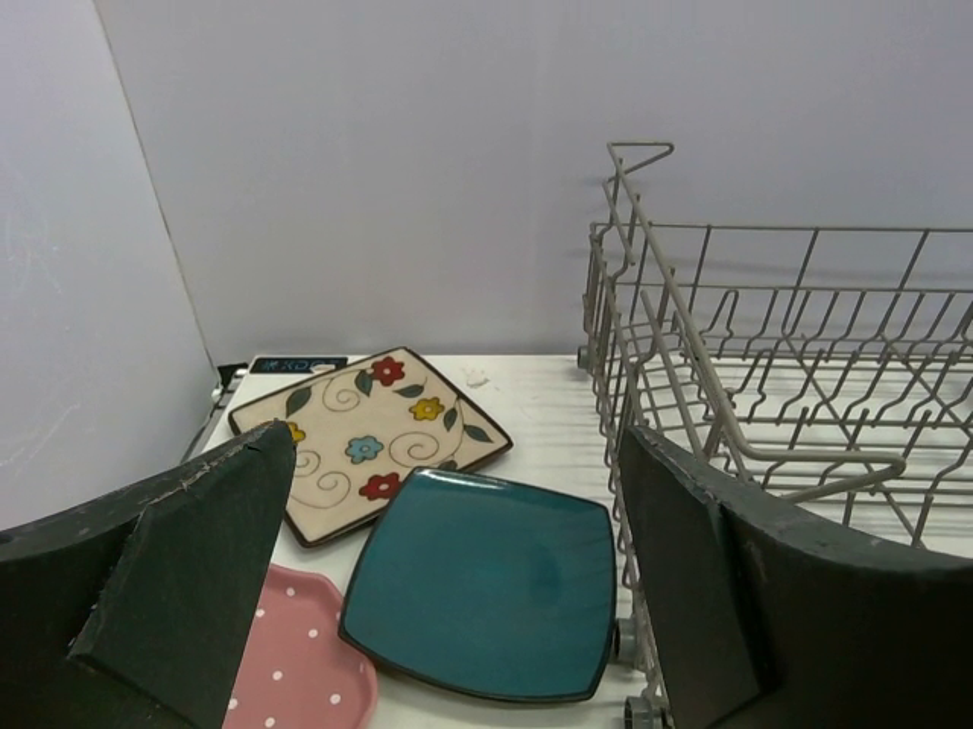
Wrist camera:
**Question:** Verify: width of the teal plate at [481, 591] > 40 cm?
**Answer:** No

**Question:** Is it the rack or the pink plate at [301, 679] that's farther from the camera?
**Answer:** The rack

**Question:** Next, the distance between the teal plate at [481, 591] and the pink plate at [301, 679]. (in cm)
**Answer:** 13.2 cm

